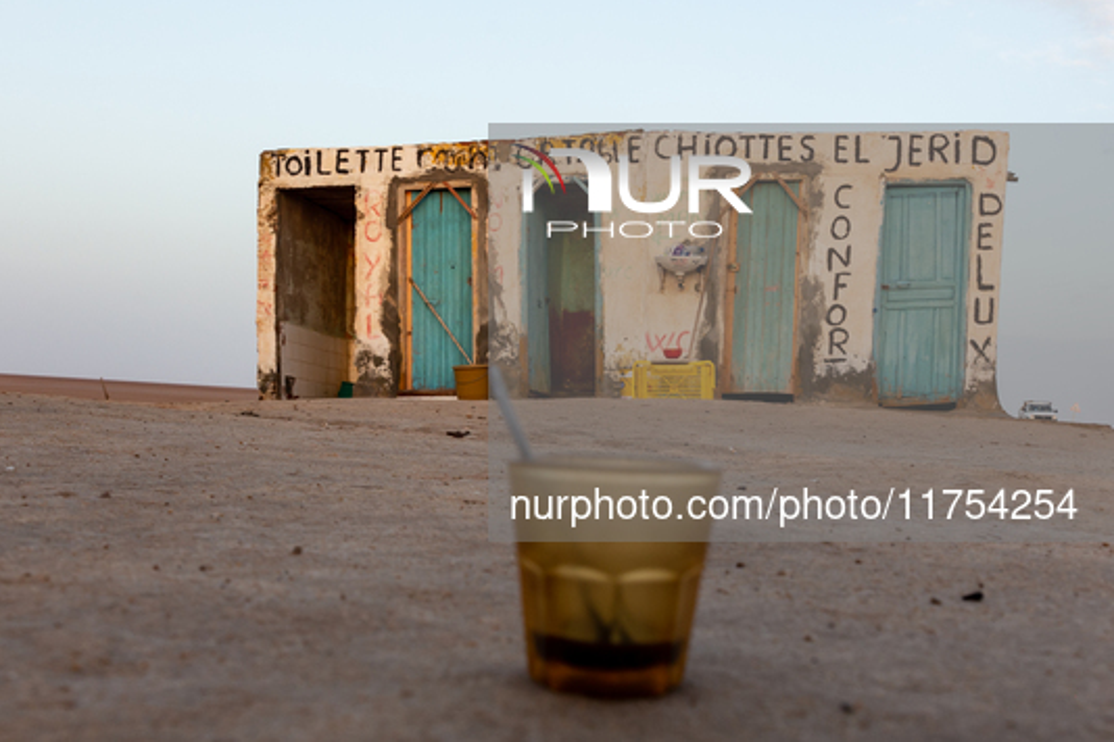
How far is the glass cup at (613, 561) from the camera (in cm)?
127.9
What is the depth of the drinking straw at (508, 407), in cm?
130.3
